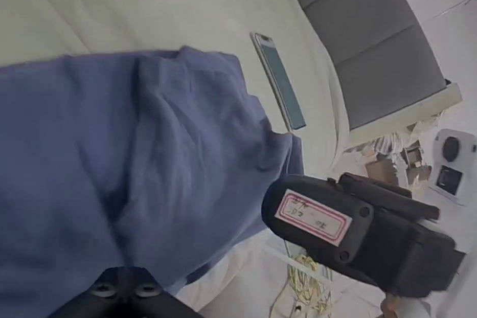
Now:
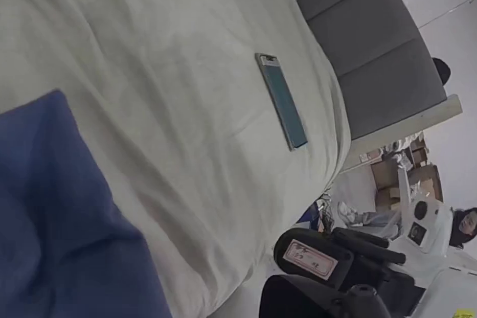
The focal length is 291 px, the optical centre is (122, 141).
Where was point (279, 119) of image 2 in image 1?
[277, 99]
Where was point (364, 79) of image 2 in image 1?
[361, 66]
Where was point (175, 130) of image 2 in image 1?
hidden
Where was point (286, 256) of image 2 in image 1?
moved
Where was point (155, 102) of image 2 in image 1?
hidden
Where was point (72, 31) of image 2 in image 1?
out of view
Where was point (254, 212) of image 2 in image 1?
hidden
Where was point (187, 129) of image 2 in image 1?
hidden
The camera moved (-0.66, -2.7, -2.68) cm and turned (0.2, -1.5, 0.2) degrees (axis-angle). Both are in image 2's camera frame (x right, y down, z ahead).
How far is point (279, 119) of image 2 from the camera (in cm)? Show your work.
Match in image 1: (277, 99)
Lens distortion: too large to triangulate
Depth ~ 41.3 cm
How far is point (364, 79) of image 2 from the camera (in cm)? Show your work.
Match in image 1: (361, 66)
Lens distortion: too large to triangulate
Depth ~ 53.3 cm
